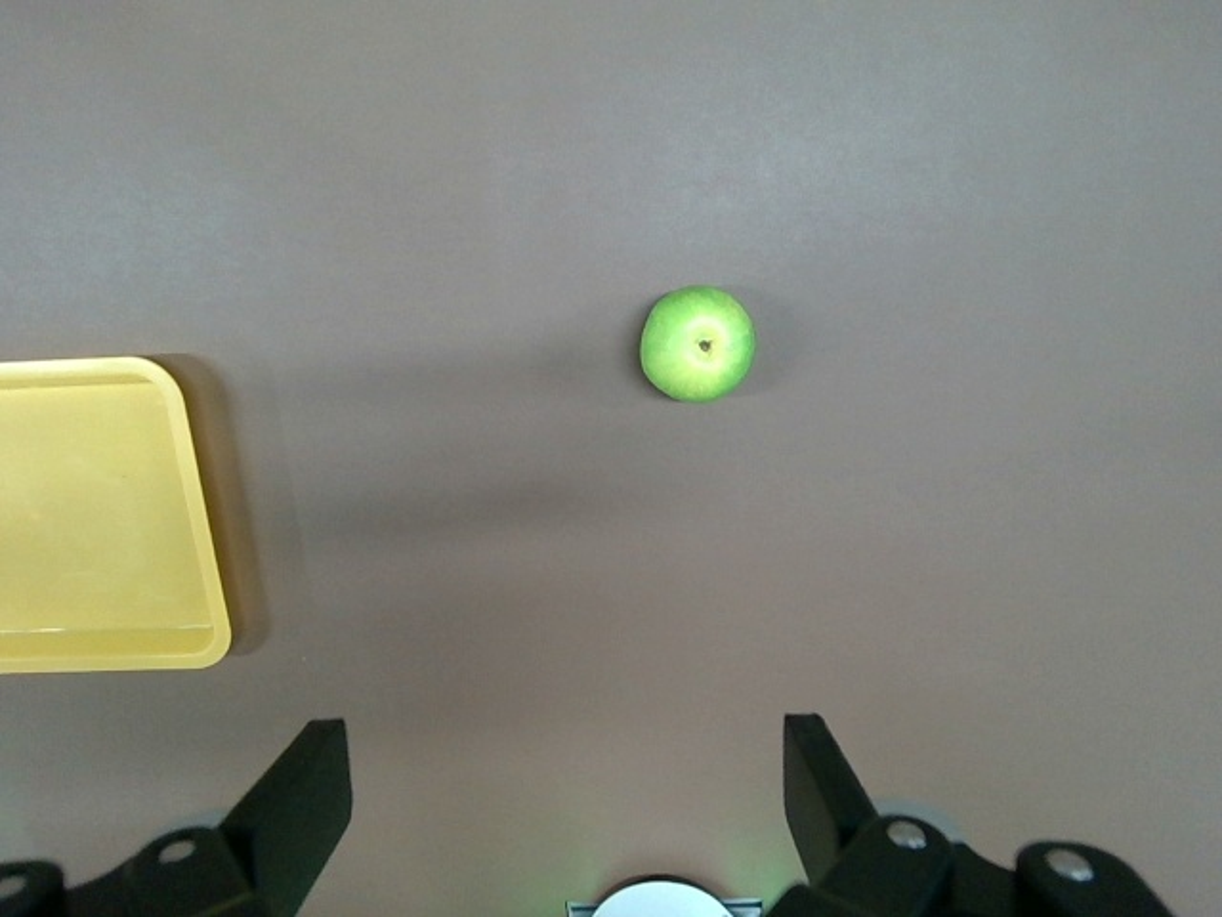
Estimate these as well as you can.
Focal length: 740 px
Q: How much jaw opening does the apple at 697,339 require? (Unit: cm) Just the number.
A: 7.8
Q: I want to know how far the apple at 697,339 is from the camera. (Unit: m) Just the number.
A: 0.489
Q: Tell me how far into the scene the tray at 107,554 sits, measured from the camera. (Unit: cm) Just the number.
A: 62.4
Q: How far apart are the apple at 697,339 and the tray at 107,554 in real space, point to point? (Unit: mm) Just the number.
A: 530
